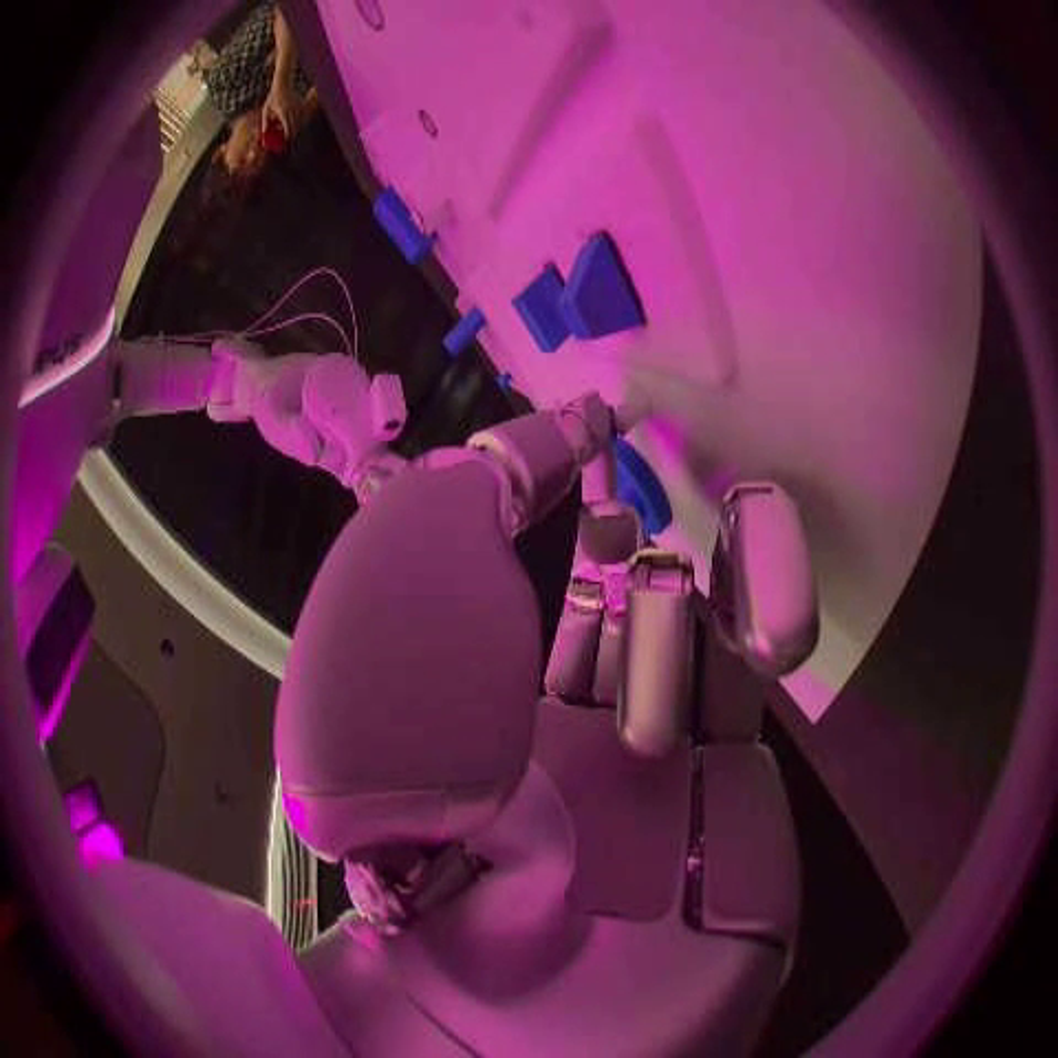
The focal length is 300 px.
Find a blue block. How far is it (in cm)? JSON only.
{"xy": [600, 298], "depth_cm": 6.2}
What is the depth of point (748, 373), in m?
0.06
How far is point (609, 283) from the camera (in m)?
0.06
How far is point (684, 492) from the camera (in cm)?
12.8
